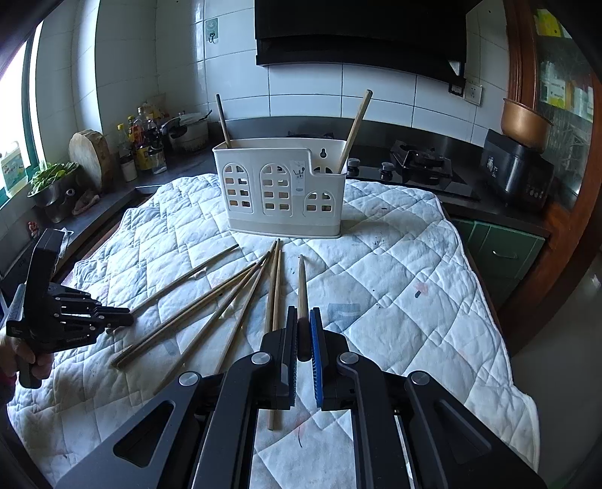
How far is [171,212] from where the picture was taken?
453mm

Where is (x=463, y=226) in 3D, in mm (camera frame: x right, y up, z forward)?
(481, 88, 556)

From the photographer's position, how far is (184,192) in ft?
1.731

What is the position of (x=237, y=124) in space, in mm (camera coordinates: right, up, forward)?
(-301, 635, 959)

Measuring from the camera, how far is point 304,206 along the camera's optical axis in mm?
332

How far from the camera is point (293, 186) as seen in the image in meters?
0.311

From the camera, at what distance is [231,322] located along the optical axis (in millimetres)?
248

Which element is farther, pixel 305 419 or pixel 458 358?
pixel 458 358

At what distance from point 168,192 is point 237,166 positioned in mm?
343

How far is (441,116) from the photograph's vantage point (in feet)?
2.531

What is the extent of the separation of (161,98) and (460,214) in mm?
1454

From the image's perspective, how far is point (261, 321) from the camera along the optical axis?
0.249 m

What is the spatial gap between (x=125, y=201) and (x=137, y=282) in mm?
560

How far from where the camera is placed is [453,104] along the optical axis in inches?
28.06

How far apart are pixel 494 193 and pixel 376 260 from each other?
72.7cm

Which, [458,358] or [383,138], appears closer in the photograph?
[458,358]

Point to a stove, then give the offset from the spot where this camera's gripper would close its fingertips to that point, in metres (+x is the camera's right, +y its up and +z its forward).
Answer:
[418, 164], offset (0.412, 0.355, 0.561)

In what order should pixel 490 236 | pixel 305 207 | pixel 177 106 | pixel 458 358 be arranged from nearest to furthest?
pixel 458 358, pixel 305 207, pixel 490 236, pixel 177 106
